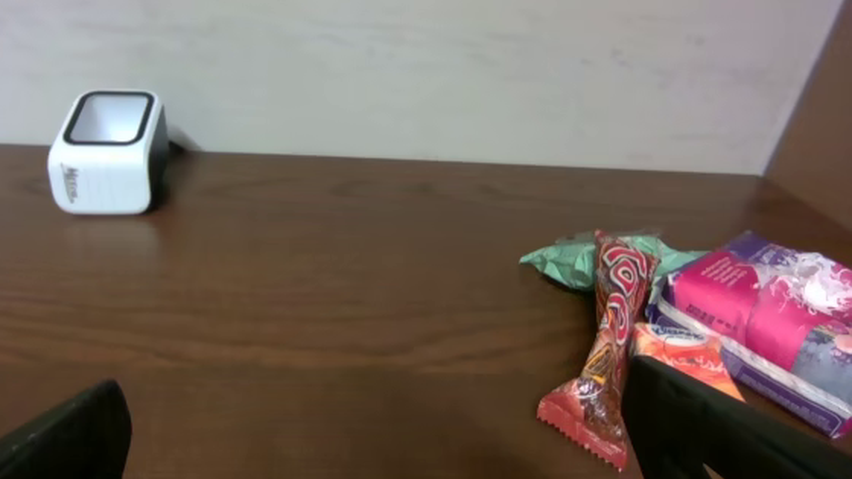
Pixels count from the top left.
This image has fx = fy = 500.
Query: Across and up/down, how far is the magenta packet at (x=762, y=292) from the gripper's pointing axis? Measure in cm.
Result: right by 26.4 cm, then down by 9.9 cm
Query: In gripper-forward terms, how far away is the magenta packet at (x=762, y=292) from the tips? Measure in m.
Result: about 0.207 m
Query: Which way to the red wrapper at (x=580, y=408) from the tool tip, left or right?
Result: right
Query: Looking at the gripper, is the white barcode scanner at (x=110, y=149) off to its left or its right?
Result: left
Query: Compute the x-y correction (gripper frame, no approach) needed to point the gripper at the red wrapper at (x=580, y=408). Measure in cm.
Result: right by 12.4 cm, then down by 13.6 cm
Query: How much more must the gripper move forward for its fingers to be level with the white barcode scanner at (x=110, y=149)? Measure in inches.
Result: about 13.5 in
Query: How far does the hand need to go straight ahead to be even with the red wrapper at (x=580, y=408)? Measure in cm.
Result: about 14.2 cm
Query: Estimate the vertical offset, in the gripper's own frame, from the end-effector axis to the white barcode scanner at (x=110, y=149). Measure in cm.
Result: down by 4.1 cm
